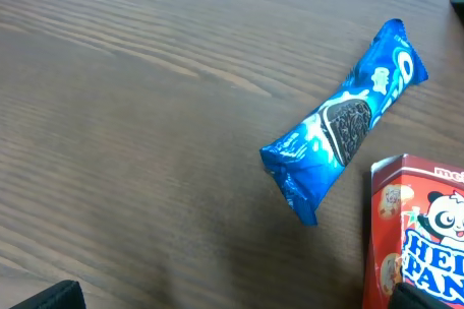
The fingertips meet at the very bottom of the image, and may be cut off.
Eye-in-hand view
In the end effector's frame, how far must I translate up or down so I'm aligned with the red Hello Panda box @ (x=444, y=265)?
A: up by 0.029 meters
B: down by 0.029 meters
B
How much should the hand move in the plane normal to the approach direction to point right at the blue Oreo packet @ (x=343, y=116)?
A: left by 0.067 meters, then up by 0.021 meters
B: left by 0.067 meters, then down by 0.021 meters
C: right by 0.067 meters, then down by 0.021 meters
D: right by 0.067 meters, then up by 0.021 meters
D
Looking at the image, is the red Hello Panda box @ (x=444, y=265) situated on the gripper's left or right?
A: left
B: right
B
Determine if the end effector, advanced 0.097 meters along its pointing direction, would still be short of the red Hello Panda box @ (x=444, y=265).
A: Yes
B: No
B
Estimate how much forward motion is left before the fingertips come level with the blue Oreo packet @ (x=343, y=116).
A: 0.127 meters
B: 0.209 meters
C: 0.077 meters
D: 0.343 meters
A
